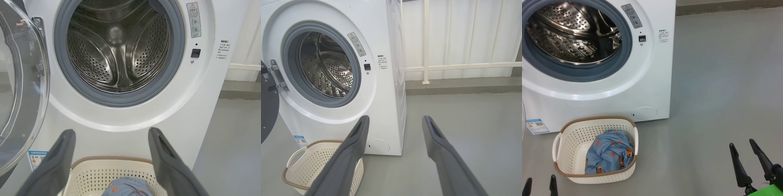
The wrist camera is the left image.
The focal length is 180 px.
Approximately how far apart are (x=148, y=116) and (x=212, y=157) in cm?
43.6

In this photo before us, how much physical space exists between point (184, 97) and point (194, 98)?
0.026m

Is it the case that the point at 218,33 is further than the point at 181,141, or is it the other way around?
the point at 181,141

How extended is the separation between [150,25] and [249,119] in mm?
869

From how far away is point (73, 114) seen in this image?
1.751ft

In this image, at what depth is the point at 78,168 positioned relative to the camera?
54.3 centimetres

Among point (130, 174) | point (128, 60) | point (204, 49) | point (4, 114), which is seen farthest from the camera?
point (128, 60)

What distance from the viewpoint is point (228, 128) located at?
41.33 inches

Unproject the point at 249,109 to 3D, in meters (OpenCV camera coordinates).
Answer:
(0.786, 0.079, 1.269)

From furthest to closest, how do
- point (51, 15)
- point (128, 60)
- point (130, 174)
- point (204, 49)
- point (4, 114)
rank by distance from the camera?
point (128, 60)
point (130, 174)
point (204, 49)
point (51, 15)
point (4, 114)

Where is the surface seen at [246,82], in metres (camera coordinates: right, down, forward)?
(0.925, -0.121, 1.537)

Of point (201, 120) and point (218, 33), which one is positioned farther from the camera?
point (201, 120)

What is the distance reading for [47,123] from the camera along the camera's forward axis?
519mm

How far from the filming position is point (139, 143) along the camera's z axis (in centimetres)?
59.2

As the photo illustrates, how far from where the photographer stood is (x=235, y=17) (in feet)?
1.484

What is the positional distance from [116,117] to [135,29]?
0.371m

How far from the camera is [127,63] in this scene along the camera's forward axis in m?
0.773

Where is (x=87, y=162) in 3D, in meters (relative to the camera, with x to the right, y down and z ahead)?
(-0.134, 0.202, 0.559)

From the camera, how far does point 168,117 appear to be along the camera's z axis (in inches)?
21.96

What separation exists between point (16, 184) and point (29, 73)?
45.0cm

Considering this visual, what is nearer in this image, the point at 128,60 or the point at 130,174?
the point at 130,174

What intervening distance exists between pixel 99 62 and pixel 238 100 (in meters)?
1.123

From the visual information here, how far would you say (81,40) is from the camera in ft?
2.247
